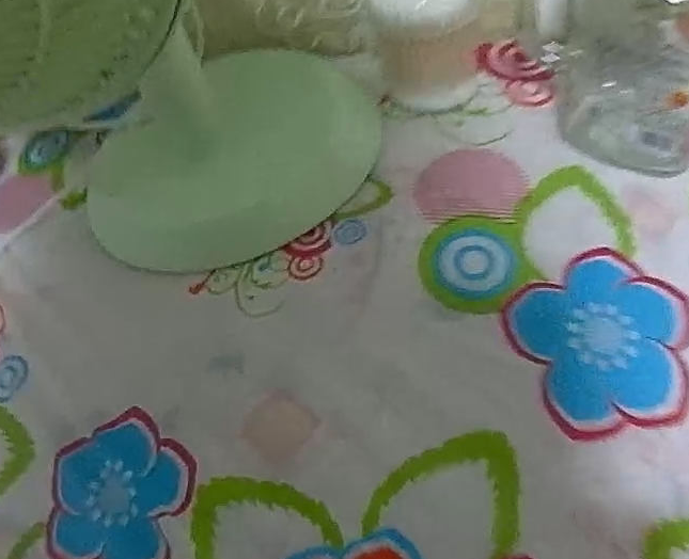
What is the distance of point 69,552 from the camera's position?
0.828 ft

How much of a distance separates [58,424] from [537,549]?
0.228m

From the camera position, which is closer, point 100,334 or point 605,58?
point 605,58

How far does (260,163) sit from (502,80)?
0.514 feet

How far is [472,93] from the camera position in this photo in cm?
37.5

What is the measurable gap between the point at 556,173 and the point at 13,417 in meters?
0.306

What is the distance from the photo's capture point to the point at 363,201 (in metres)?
0.338

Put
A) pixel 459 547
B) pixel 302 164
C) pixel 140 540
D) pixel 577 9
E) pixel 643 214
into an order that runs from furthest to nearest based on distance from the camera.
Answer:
pixel 302 164 > pixel 643 214 > pixel 577 9 > pixel 140 540 > pixel 459 547

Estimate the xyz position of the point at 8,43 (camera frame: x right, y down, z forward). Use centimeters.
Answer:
(-10.1, -7.9, 17.6)

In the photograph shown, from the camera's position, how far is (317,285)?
310 mm

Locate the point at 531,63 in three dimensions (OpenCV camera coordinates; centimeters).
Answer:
(11.5, -14.2, 39.1)

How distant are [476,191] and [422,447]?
140 mm

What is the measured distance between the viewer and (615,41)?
0.268m

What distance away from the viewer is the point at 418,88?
36.8 cm

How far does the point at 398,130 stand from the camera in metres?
0.367

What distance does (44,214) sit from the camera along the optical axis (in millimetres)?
392

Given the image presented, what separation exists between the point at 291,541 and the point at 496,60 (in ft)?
1.027

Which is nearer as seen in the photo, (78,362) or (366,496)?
(366,496)

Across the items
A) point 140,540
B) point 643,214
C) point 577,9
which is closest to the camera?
point 140,540

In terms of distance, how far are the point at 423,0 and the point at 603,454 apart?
0.786 ft

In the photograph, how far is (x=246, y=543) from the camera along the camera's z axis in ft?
0.790

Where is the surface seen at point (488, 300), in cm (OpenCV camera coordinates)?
(6.4, 0.8, 28.8)

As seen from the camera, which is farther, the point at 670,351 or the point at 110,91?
the point at 670,351
